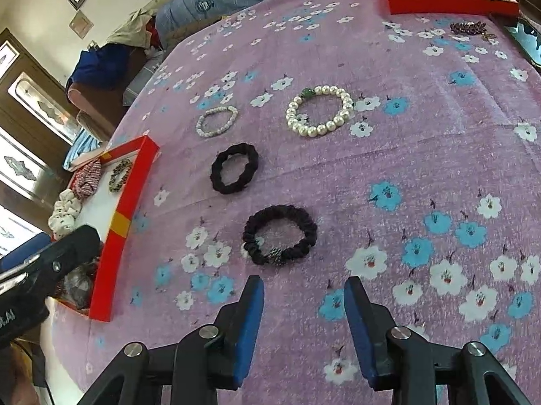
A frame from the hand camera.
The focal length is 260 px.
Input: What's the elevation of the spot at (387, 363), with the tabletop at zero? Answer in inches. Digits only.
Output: 3.4
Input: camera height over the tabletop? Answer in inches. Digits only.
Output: 6.7
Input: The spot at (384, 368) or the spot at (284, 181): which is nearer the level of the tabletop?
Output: spot at (284, 181)
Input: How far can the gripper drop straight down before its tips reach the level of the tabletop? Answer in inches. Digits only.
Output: 1.8
